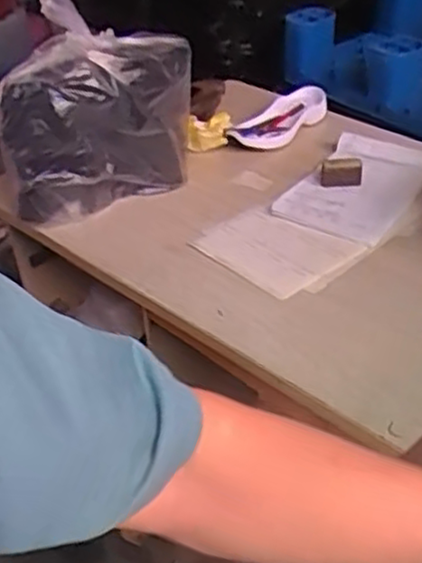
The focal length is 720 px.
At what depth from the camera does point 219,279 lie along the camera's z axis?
106.6 centimetres

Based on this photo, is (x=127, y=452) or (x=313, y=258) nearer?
(x=127, y=452)

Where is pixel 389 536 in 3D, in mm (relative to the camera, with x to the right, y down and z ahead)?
(92, 130, 353)

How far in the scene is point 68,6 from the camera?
41.08 inches

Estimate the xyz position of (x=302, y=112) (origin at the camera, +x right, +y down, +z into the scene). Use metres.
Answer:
(0.178, -0.326, 1.438)

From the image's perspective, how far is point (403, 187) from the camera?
4.045ft

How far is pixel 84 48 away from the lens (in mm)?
1089

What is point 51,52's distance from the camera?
1.100 meters

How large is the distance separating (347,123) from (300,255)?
476 mm

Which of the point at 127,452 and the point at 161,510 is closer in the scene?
the point at 127,452

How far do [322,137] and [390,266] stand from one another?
0.456 metres

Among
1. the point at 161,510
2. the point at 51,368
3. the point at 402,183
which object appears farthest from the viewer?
the point at 402,183

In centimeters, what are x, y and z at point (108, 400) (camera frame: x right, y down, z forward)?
(-4.8, 5.6, 33.2)

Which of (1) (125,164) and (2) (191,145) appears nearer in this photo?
(1) (125,164)

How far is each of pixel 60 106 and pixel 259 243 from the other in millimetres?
353

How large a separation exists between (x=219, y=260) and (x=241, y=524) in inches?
29.35

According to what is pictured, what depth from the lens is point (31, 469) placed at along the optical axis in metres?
0.295

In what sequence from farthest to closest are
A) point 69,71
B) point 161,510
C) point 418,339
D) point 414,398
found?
point 69,71 → point 418,339 → point 414,398 → point 161,510

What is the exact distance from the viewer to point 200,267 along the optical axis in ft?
3.594

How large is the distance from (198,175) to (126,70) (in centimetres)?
28.3

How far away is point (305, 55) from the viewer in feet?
5.715

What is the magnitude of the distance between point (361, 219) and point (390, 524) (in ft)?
2.758

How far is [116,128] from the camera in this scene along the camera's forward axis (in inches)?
44.92
